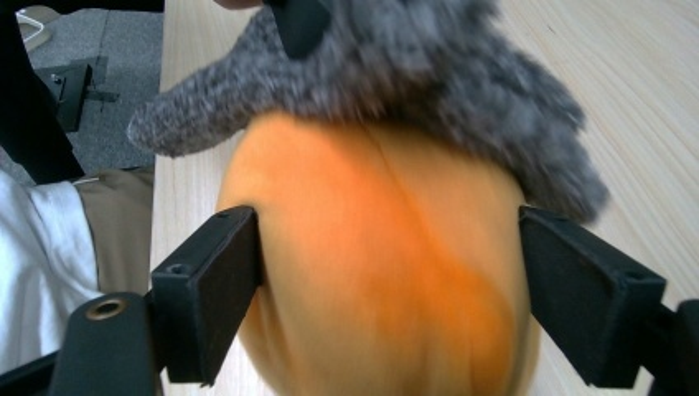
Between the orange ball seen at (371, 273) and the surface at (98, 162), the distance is 1223mm.
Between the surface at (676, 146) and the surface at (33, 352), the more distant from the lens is the surface at (676, 146).
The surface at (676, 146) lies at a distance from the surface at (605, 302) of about 281mm.
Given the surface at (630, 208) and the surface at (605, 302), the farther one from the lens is the surface at (630, 208).
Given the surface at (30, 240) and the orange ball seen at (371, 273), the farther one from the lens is the surface at (30, 240).
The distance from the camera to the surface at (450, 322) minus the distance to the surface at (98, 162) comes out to -966mm.
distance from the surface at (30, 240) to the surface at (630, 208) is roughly 414mm
